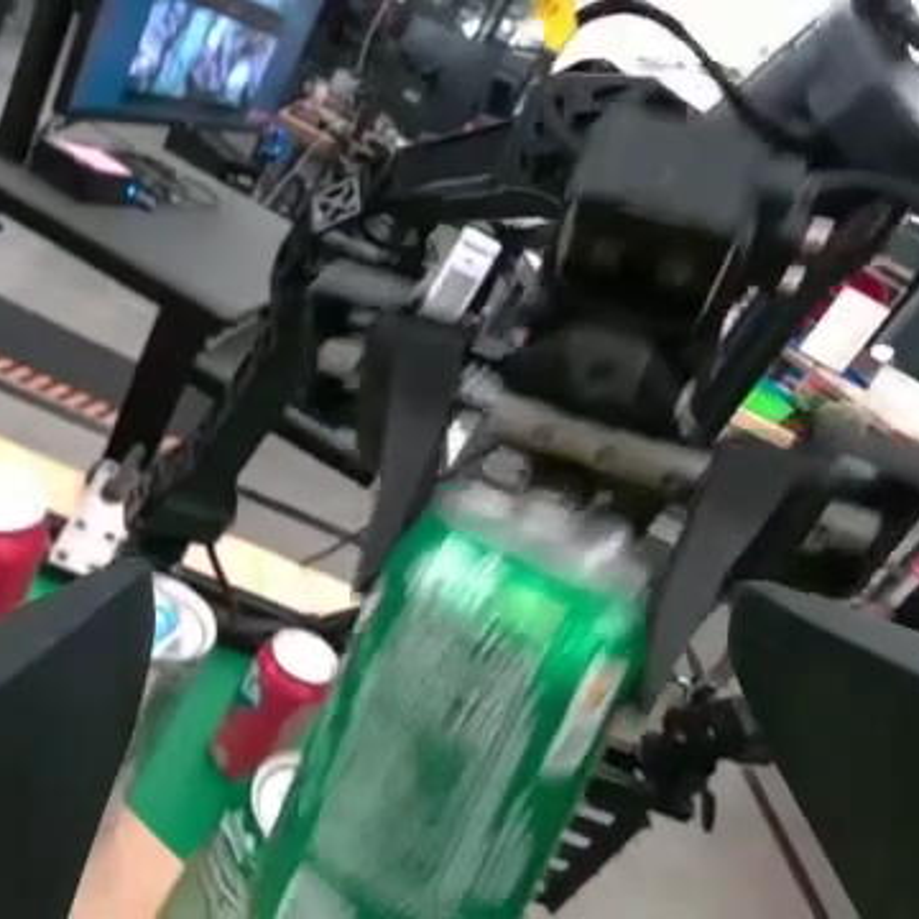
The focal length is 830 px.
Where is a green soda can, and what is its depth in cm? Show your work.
Location: (453, 741)
Endpoints: (339, 677), (582, 784)
Size in pixels = √((582 - 339)² + (784 - 677)²) = 266 px
Real size ≈ 5.9 cm
Distance = focal length × real size / size in pixels = 830 × 5.9 / 266 = 18.4 cm
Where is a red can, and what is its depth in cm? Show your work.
Location: (294, 662)
Endpoints: (238, 778), (310, 634)
Size in pixels = √((310 - 238)² + (778 - 634)²) = 161 px
Real size ≈ 12.8 cm
Distance = focal length × real size / size in pixels = 830 × 12.8 / 161 = 66.0 cm
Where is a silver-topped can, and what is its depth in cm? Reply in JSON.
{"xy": [215, 881], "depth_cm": 30.3}
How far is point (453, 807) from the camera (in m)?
0.18
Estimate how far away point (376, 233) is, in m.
0.51
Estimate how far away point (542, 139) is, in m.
0.34
